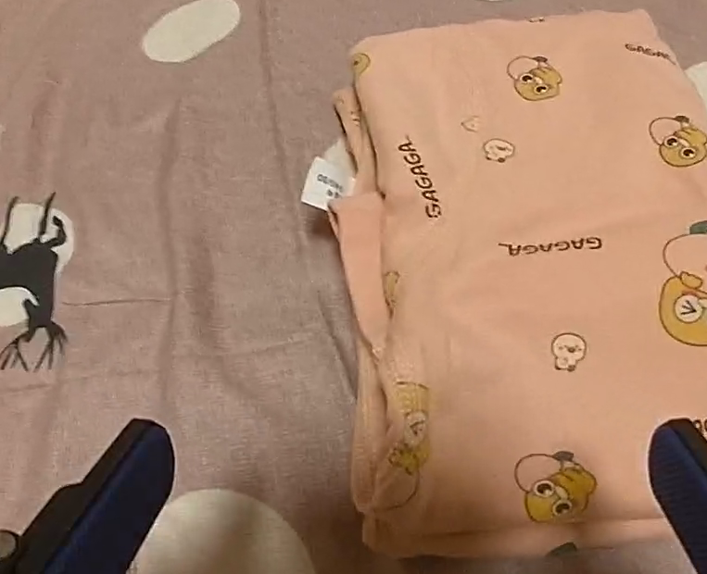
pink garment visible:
yes
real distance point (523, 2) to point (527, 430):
11 inches
